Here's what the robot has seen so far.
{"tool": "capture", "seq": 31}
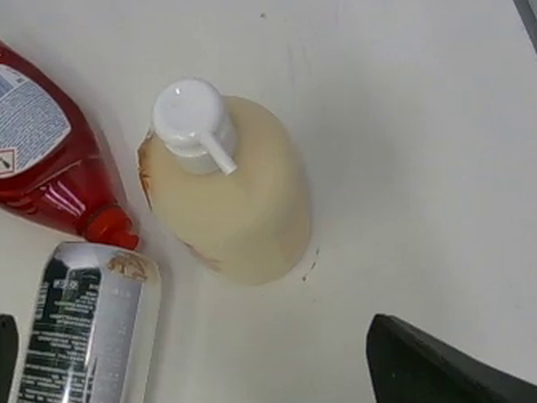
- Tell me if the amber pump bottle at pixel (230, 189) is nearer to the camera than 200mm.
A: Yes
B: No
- B
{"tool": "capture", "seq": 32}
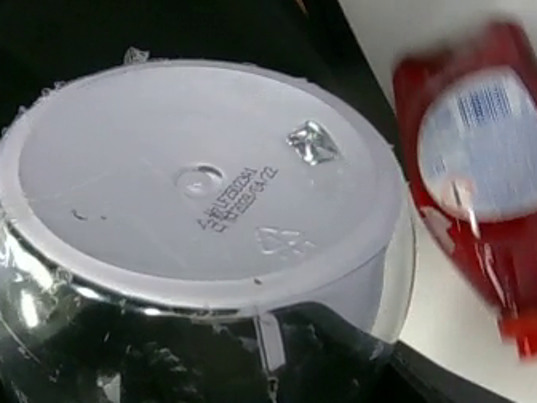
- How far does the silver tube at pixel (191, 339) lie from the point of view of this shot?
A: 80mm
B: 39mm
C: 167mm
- A
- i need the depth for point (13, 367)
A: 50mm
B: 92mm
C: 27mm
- B
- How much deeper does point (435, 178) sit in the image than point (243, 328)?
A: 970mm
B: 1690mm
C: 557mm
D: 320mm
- D
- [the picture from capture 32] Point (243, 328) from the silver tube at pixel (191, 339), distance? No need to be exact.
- 7mm
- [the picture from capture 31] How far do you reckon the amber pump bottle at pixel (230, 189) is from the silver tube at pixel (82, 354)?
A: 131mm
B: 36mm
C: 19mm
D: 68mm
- A
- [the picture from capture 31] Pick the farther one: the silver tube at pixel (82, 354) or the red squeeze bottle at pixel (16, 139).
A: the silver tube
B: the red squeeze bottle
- B
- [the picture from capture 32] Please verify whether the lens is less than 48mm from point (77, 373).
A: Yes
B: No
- B
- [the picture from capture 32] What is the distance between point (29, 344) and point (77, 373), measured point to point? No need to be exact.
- 9mm
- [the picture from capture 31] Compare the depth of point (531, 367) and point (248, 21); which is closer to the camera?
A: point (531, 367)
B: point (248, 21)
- A
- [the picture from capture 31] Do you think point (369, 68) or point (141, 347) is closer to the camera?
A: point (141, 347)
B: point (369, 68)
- A
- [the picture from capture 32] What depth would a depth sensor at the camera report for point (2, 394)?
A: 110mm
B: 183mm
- A
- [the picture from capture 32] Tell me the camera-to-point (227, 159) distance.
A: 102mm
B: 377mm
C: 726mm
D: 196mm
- A
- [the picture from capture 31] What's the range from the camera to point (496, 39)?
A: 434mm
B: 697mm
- A
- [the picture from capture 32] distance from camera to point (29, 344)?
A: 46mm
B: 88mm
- B
